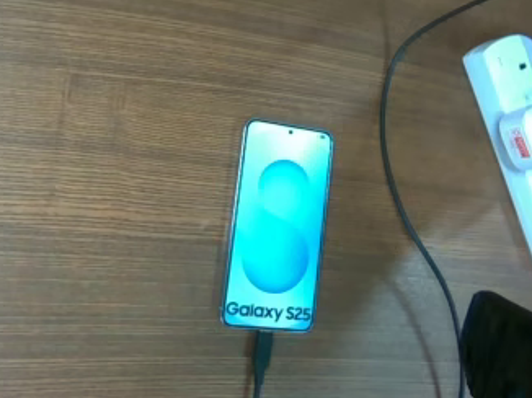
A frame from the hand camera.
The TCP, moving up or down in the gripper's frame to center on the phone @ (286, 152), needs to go 112 millimeters down.
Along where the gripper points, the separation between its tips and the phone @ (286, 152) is 271 millimeters.
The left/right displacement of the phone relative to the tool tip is 53 millimeters to the right.
